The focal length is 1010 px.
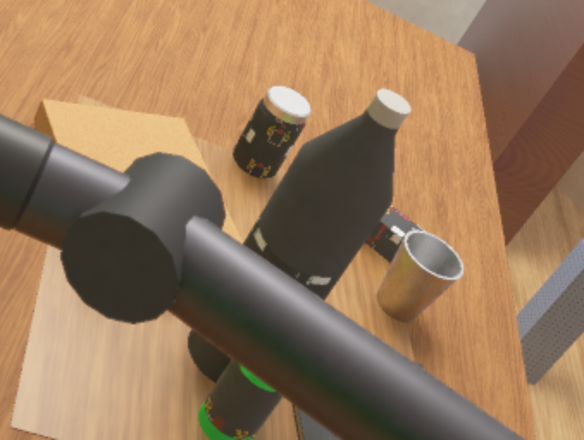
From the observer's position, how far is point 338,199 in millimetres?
806

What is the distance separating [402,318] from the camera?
3.716 feet

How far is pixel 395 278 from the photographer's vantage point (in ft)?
3.650

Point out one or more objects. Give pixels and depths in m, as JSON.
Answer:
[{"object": "cup", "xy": [416, 282], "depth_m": 1.095}, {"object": "jar", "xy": [271, 132], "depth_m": 1.170}]

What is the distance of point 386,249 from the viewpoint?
120.9cm

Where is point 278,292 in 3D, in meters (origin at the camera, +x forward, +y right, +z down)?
(0.542, -0.007, 0.038)

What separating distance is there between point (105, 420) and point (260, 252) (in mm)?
189

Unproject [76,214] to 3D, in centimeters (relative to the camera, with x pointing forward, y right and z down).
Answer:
(54.9, -11.8, -0.3)

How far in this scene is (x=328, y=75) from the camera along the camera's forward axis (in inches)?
59.70

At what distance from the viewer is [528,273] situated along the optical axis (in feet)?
9.325

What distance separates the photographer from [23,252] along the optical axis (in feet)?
3.083

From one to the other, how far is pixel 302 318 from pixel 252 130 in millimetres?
670

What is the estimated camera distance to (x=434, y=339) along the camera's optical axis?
3.762 feet
